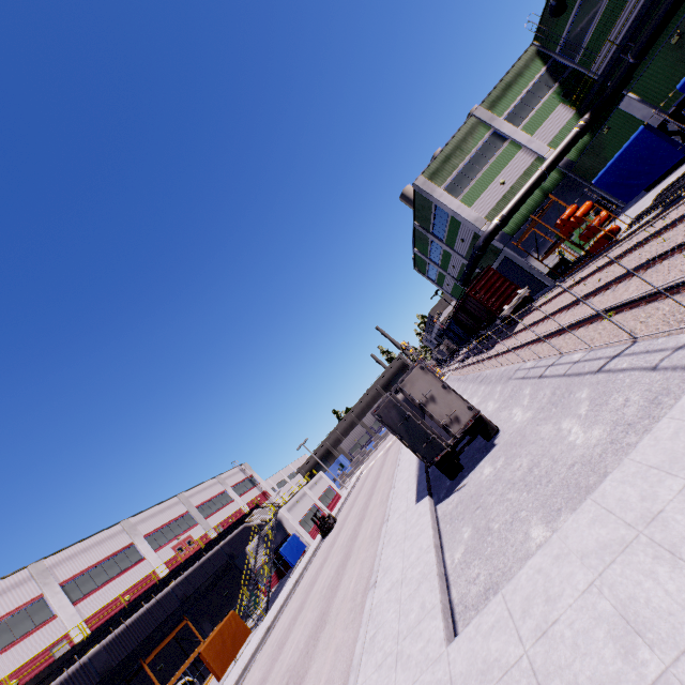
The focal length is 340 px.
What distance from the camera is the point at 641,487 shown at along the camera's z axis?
4508 millimetres

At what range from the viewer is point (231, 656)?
819 inches

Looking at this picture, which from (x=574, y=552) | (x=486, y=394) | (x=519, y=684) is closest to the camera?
(x=519, y=684)

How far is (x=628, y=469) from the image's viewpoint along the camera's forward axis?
16.3 ft

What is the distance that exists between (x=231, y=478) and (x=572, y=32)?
6177 cm

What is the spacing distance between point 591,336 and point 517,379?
5189 mm

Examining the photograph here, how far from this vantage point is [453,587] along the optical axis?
7.57 metres

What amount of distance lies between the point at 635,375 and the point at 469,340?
3929cm

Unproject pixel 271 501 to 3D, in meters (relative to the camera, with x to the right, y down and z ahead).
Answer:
(-10.84, 24.20, 52.16)

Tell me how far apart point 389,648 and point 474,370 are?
2544 centimetres

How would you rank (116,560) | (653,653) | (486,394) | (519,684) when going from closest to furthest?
1. (653,653)
2. (519,684)
3. (486,394)
4. (116,560)

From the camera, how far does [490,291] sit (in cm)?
2912

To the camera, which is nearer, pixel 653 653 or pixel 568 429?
pixel 653 653

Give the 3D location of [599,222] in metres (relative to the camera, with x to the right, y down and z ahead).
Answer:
(14.77, -6.91, 19.66)

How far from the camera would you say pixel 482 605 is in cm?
628

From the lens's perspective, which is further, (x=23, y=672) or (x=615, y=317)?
(x=23, y=672)

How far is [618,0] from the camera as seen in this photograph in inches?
958

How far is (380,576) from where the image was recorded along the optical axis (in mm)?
10508

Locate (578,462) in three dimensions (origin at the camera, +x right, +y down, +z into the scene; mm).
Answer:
(4834, 2466, 7016)

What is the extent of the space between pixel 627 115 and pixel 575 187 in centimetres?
696

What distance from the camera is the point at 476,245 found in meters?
29.8

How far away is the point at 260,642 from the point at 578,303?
24.6m

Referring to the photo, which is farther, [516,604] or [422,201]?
[422,201]
